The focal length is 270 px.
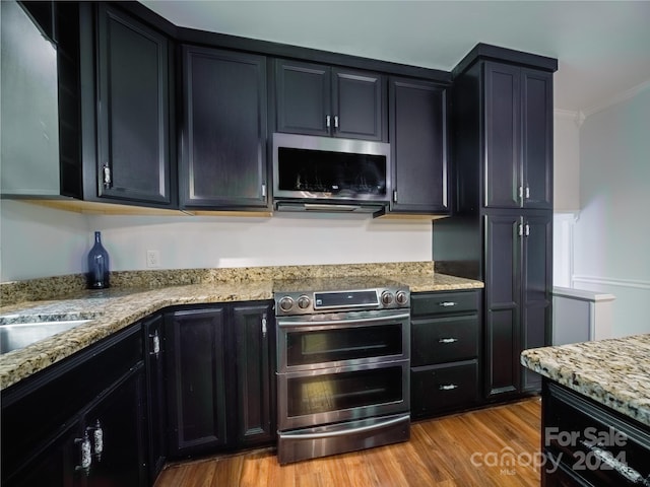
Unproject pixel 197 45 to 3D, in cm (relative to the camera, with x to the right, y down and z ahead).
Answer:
(-79, -124, 169)

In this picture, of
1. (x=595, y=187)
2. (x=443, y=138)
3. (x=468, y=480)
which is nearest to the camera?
(x=468, y=480)

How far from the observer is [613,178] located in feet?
8.73

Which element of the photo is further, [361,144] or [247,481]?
[361,144]

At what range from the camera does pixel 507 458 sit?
1.53m

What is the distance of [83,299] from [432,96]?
262 cm

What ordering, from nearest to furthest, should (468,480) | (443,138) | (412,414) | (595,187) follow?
(468,480), (412,414), (443,138), (595,187)

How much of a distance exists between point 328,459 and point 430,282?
4.09ft

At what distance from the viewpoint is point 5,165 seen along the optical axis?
3.88ft

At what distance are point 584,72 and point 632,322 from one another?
227cm

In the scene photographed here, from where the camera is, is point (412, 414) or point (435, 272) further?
point (435, 272)

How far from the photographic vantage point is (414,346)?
1.76m

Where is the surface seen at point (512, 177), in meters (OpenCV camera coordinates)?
(1.34, -0.48, 1.95)

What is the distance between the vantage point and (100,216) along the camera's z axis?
1.87m

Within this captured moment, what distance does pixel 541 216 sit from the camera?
2010 mm

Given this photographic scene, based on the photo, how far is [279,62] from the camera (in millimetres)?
1803

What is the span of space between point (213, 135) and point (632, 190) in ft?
12.1

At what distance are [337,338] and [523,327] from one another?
1404mm

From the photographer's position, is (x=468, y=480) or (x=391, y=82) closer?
(x=468, y=480)

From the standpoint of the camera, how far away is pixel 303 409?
5.07 ft

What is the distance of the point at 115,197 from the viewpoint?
1.41 metres

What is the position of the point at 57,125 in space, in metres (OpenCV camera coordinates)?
(-1.20, -0.53, 1.22)

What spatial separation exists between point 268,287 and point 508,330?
1713 mm
